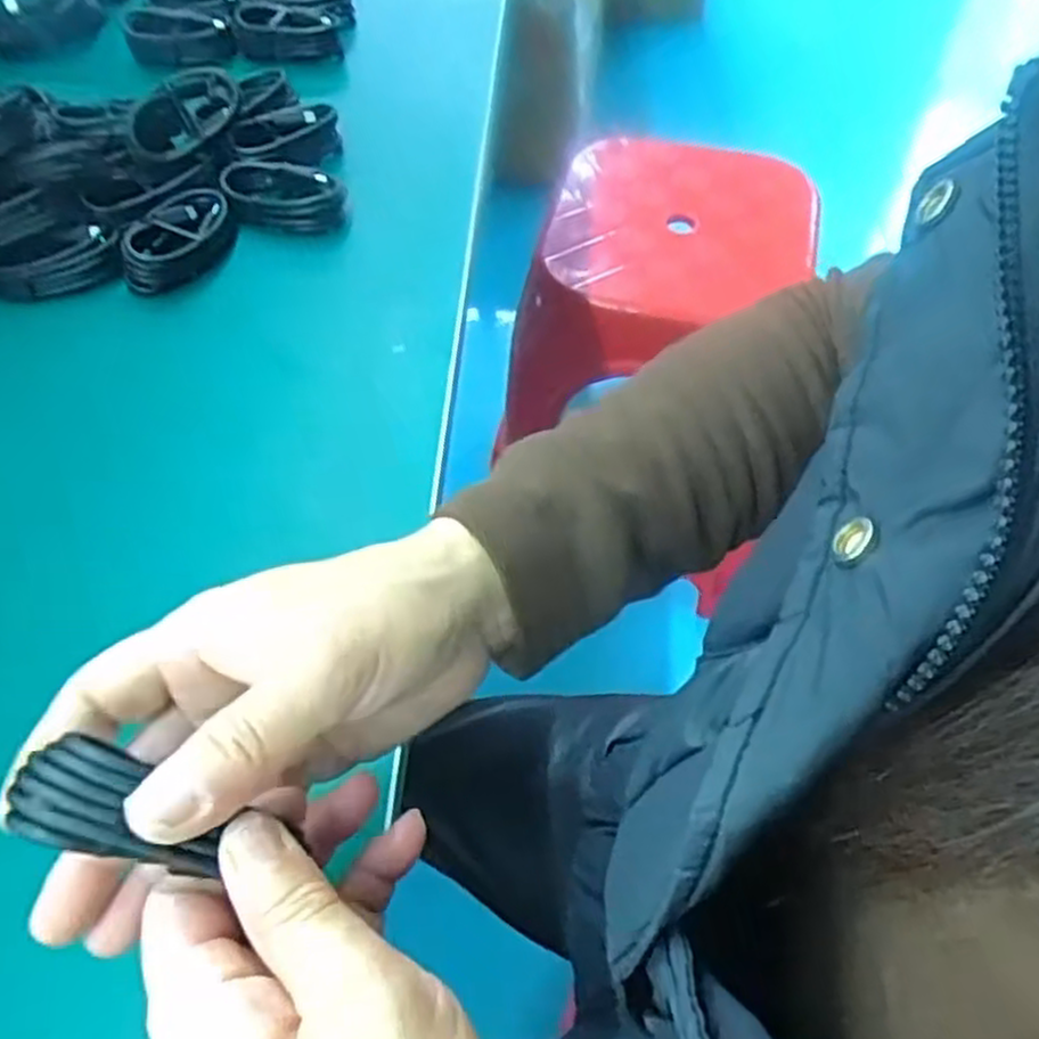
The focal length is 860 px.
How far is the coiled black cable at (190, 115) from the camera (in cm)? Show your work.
Edges: (133, 153), (234, 80)
Actual span ~ 7.2 cm
Span in the image = sqrt((234 - 133)**2 + (153 - 80)**2) = 125 px
Depth = focal length * actual span / span in the image = 860 * 7.2 / 125 = 49.5 cm
